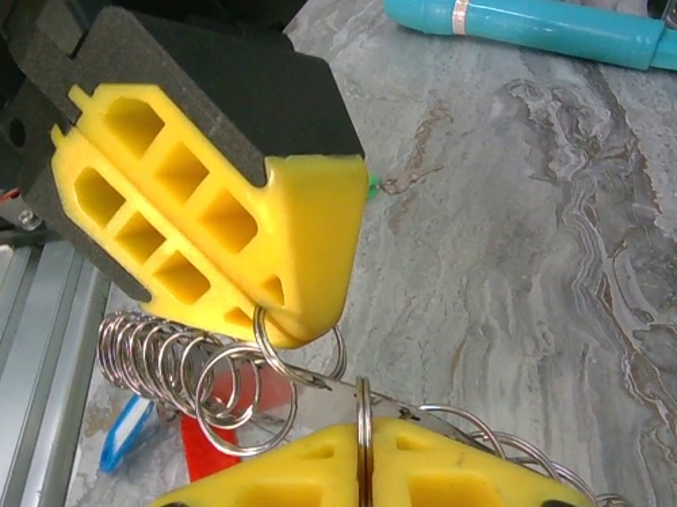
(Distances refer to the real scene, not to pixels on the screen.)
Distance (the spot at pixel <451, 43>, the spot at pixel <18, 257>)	34.1 centimetres
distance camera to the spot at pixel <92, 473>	24.1 centimetres
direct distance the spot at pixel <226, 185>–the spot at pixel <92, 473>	20.4 centimetres
